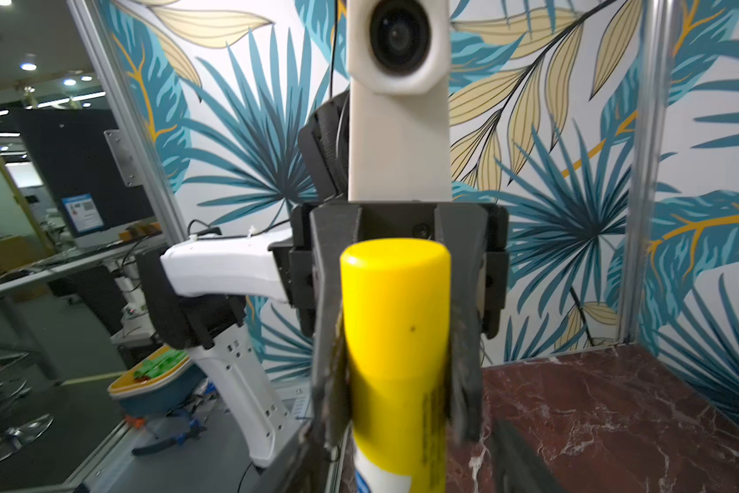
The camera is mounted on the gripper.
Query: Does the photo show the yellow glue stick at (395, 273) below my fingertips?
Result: no
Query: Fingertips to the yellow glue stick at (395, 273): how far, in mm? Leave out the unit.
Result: 61
